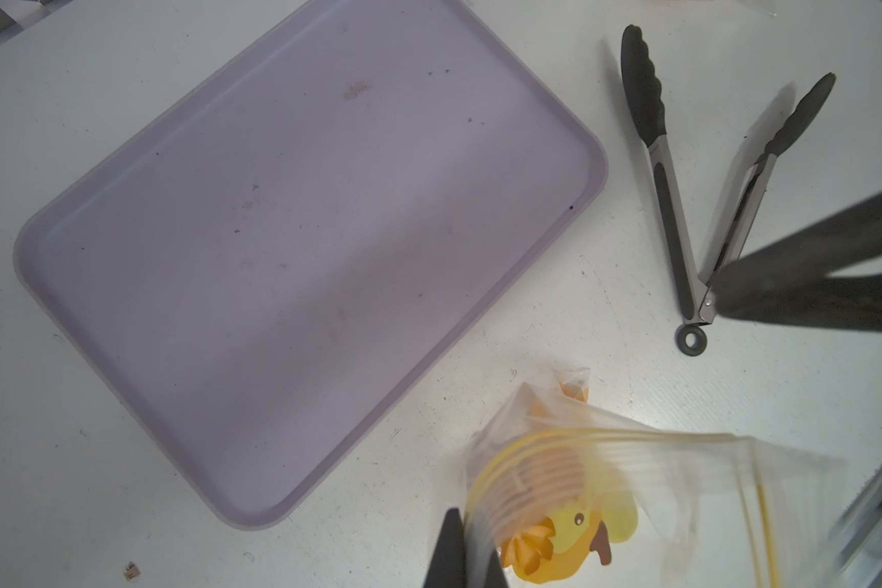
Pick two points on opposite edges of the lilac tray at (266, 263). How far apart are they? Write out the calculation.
Actual size ≈ 40.6 cm
Edges: (123, 402), (495, 38)
Size in pixels = √((495 − 123)² + (402 − 38)²) = 520 px
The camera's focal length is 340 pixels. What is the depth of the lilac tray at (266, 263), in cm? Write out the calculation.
Depth = focal length × actual size ÷ size in pixels = 340 × 40.6 ÷ 520 = 26.5 cm
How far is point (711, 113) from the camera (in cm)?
30.5
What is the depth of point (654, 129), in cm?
28.3
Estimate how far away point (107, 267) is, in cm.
25.8
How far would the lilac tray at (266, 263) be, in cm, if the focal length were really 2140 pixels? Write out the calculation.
Depth = focal length × actual size ÷ size in pixels = 2140 × 40.6 ÷ 520 = 167.1 cm
